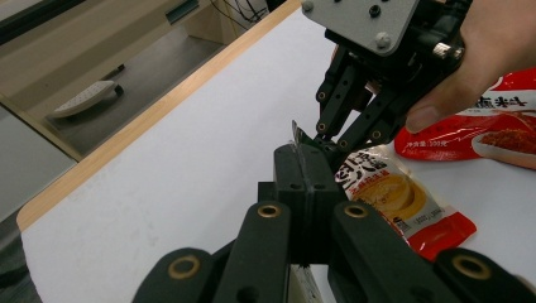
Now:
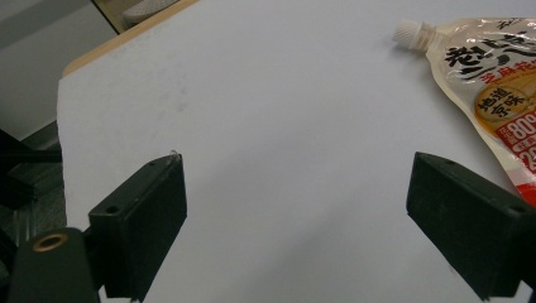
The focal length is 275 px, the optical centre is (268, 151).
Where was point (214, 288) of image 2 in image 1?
out of view
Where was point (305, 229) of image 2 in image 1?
out of view
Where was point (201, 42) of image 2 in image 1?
[155, 176]
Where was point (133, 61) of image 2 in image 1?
[96, 202]
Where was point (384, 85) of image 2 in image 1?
hidden
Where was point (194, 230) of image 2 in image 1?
out of view
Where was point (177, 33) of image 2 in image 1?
[131, 169]
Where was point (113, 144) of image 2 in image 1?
[98, 289]
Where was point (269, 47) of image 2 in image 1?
[212, 175]
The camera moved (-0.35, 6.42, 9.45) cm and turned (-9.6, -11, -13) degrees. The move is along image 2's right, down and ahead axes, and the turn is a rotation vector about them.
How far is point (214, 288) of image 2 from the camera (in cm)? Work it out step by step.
Same point in image 1: out of view, so can't triangulate
Estimated depth ~ 15.6 cm
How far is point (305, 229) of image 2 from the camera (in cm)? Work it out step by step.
Same point in image 1: out of view, so can't triangulate
Estimated depth ~ 16.1 cm
